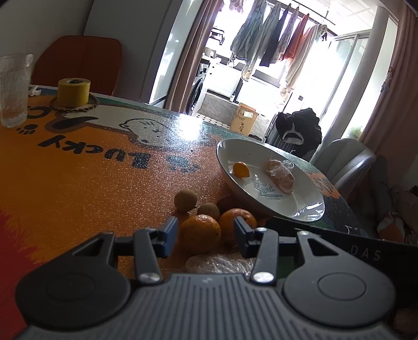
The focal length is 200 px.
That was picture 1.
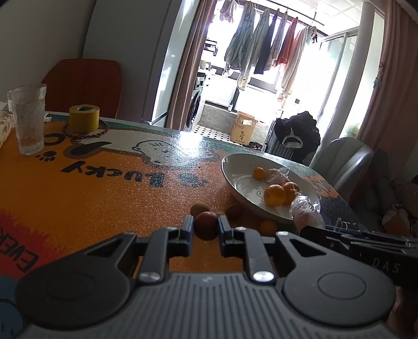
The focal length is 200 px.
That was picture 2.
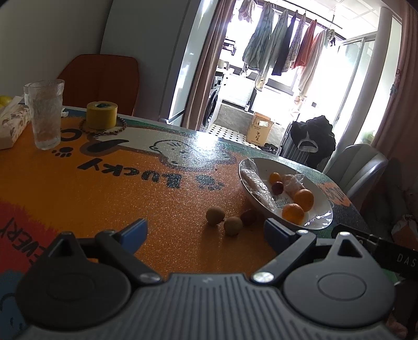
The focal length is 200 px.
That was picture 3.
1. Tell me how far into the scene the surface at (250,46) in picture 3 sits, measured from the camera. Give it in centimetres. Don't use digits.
one hundred ninety centimetres
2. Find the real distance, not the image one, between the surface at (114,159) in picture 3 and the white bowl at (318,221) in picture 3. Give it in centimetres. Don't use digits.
thirty-eight centimetres
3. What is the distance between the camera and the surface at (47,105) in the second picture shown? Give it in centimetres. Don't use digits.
sixty-seven centimetres
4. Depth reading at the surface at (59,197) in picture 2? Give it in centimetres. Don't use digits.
twenty-one centimetres
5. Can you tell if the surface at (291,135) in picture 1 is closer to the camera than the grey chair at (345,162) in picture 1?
no
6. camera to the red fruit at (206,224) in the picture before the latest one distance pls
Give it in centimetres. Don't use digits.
fourteen centimetres
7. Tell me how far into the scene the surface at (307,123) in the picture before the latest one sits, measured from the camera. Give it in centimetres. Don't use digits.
one hundred forty-four centimetres
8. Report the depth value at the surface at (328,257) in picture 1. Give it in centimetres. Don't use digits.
six centimetres
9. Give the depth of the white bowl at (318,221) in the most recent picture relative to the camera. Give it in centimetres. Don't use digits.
thirty centimetres
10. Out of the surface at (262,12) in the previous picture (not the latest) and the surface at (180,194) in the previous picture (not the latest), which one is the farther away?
the surface at (262,12) in the previous picture (not the latest)
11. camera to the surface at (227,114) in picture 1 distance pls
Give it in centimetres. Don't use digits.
two hundred eighty-nine centimetres
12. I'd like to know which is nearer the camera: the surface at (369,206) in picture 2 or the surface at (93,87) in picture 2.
the surface at (93,87) in picture 2
